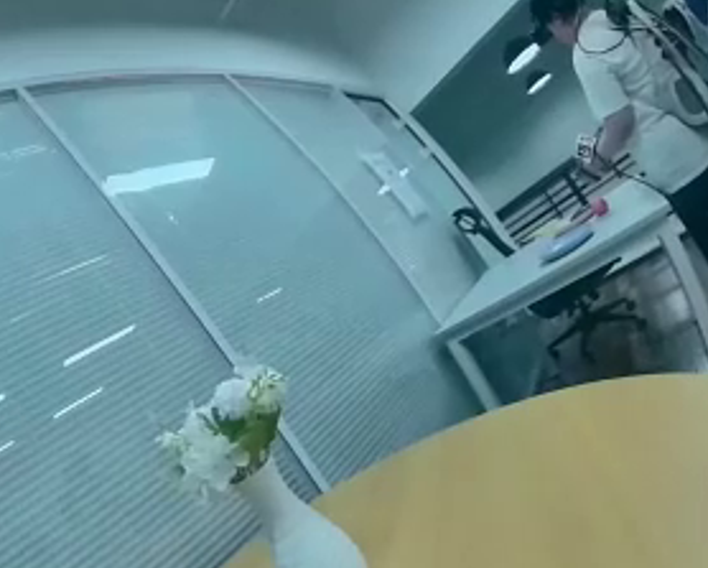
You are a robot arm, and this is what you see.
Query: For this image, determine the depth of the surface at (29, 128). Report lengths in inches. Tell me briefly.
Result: Looking through the camera, the surface at (29, 128) is about 38.7 inches away.
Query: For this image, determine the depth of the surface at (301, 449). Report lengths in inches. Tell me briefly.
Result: Looking through the camera, the surface at (301, 449) is about 38.4 inches away.
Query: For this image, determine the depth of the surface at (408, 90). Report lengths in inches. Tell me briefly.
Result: Looking through the camera, the surface at (408, 90) is about 139.2 inches away.
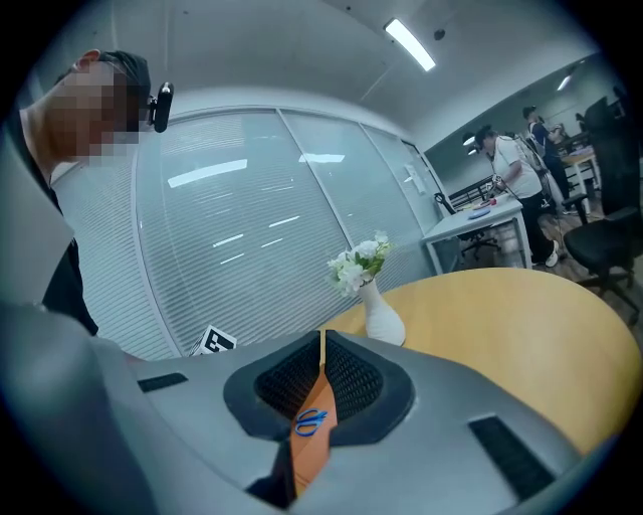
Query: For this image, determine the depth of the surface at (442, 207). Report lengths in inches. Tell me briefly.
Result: Looking through the camera, the surface at (442, 207) is about 81.4 inches away.
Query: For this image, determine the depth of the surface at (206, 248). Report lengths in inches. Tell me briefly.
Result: Looking through the camera, the surface at (206, 248) is about 24.0 inches away.
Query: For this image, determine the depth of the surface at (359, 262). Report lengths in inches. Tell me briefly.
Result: Looking through the camera, the surface at (359, 262) is about 13.1 inches away.
